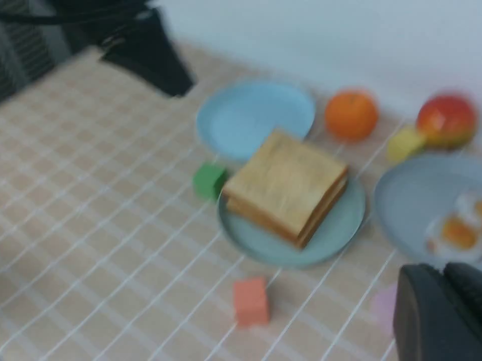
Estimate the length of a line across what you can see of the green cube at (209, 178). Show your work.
Real span ≈ 4.8 cm
Edges: (201, 196), (216, 165)
Span in pixels = √((216 - 201)² + (196 - 165)²) = 34 px
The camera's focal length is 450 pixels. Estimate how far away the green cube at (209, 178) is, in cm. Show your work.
Distance = focal length × real span / span in pixels = 450 × 4.8 / 34 = 63.5 cm
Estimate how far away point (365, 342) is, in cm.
46.8
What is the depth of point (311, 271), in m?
0.53
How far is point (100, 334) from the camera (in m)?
0.50
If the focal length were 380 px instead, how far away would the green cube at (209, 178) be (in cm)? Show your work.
Distance = focal length × real span / span in pixels = 380 × 4.8 / 34 = 53.6 cm
